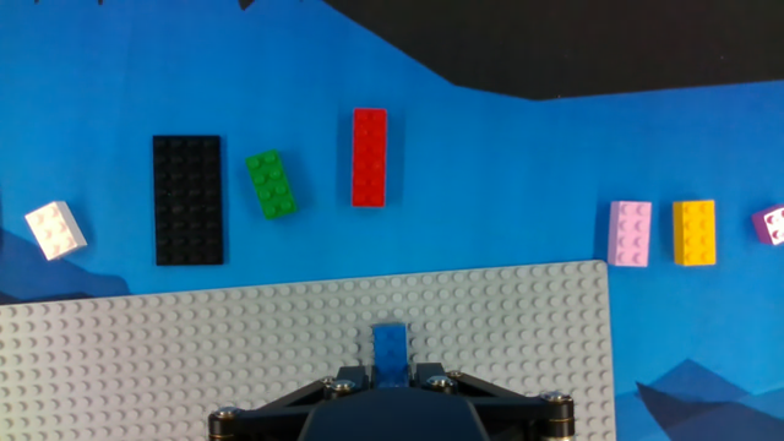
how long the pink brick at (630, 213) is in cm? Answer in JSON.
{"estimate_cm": 3.2}
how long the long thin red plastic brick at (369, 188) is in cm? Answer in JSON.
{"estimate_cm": 4.8}
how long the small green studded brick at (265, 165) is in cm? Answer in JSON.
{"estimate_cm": 3.1}
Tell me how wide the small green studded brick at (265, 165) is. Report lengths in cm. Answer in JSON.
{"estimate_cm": 1.5}
